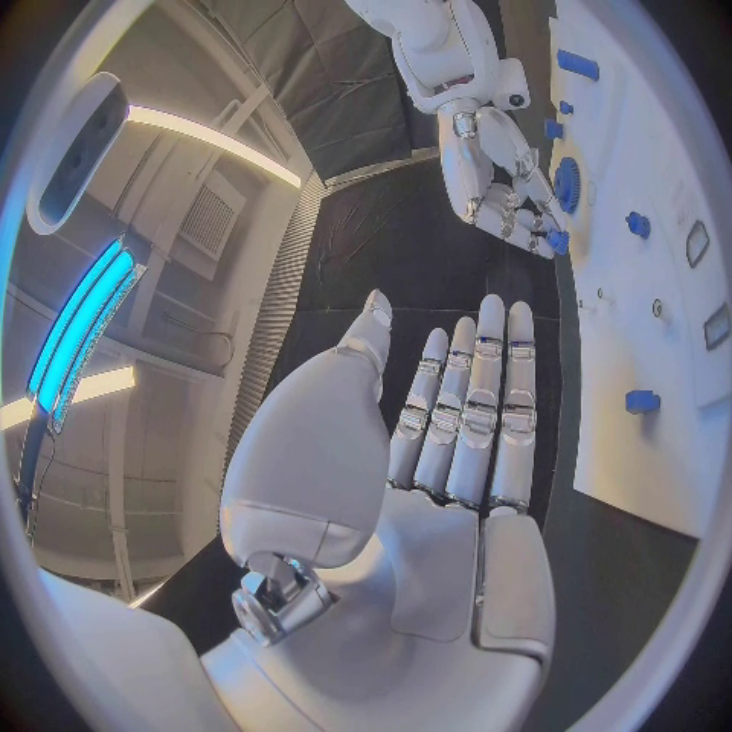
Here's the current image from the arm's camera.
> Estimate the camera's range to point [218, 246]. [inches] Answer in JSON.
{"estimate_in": 70.7}
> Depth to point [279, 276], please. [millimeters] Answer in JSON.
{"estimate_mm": 1526}
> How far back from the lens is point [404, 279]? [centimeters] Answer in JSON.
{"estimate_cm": 84.1}
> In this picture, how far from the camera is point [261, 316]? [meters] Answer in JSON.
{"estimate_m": 1.537}
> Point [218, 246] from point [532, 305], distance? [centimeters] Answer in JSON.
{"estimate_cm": 266.7}
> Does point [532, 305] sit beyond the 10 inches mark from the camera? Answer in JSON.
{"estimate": true}
